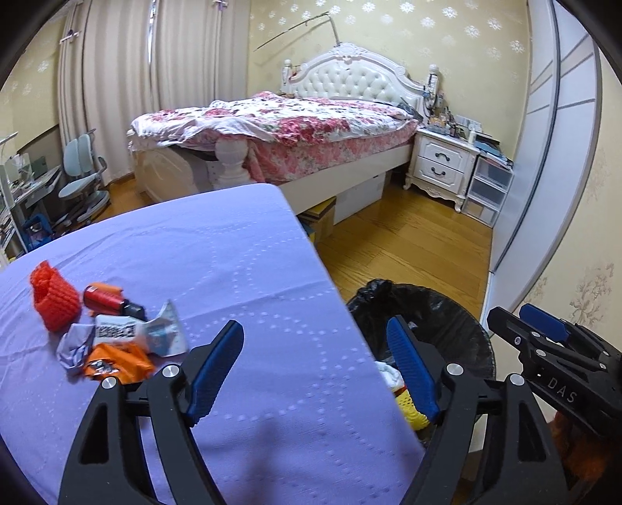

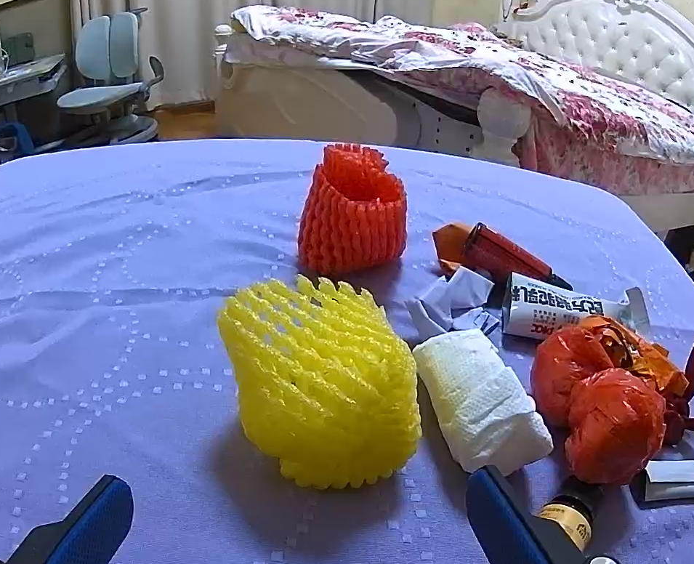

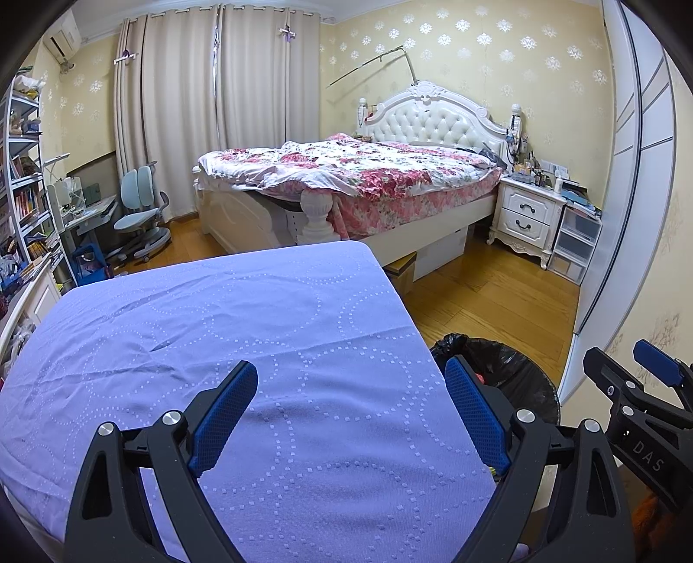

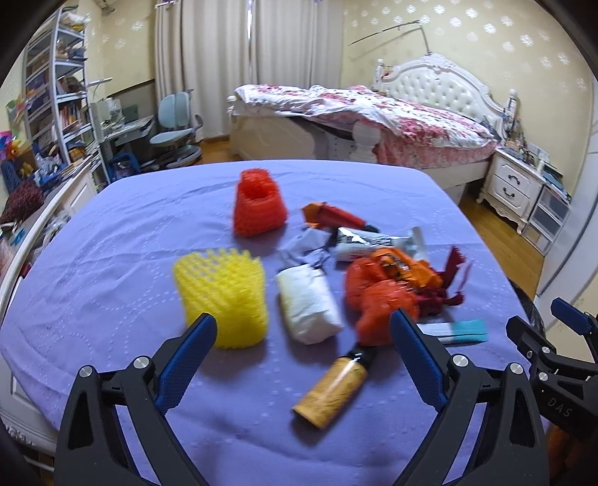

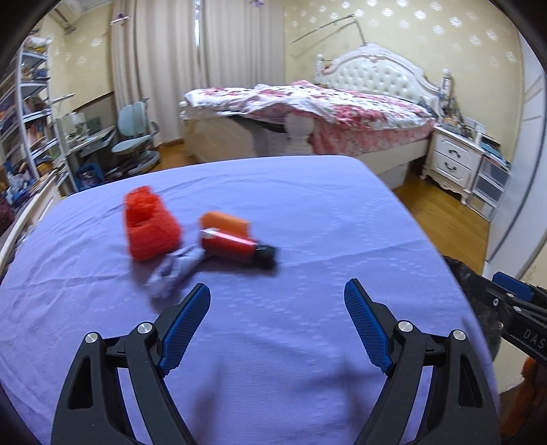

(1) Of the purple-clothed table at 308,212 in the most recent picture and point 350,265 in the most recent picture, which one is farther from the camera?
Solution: Between point 350,265 in the most recent picture and the purple-clothed table at 308,212 in the most recent picture, the more distant from the lens is the purple-clothed table at 308,212 in the most recent picture.
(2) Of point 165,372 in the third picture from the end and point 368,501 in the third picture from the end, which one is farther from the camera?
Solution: Of point 368,501 in the third picture from the end and point 165,372 in the third picture from the end, the one sitting further away is point 165,372 in the third picture from the end.
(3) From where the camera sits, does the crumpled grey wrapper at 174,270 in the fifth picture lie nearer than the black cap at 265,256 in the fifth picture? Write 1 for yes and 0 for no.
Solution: 1
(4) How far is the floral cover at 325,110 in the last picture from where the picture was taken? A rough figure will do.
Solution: The floral cover at 325,110 in the last picture appears at a camera distance of 0.59 metres.
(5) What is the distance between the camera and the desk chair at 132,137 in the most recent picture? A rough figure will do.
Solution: The desk chair at 132,137 in the most recent picture lies at roughly 1.82 metres from the camera.
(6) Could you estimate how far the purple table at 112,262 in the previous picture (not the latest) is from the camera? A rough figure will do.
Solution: The purple table at 112,262 in the previous picture (not the latest) sits 0.22 metres from the camera.
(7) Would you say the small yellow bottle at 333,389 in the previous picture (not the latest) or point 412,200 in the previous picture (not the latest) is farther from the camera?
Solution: Out of the small yellow bottle at 333,389 in the previous picture (not the latest) and point 412,200 in the previous picture (not the latest), the one further from the camera is point 412,200 in the previous picture (not the latest).
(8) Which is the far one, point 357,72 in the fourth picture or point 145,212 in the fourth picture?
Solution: Comparing point 145,212 in the fourth picture and point 357,72 in the fourth picture, the more distant object is point 357,72 in the fourth picture.
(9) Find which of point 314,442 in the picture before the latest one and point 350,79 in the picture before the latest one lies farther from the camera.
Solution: Between point 314,442 in the picture before the latest one and point 350,79 in the picture before the latest one, the one lying at greater depth is point 350,79 in the picture before the latest one.
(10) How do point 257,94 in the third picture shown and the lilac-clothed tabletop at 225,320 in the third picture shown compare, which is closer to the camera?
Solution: Of the lilac-clothed tabletop at 225,320 in the third picture shown and point 257,94 in the third picture shown, the one nearer the lens is the lilac-clothed tabletop at 225,320 in the third picture shown.
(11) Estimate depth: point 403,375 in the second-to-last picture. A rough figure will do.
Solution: Seen from the camera, point 403,375 in the second-to-last picture lies at a depth of 0.14 metres.
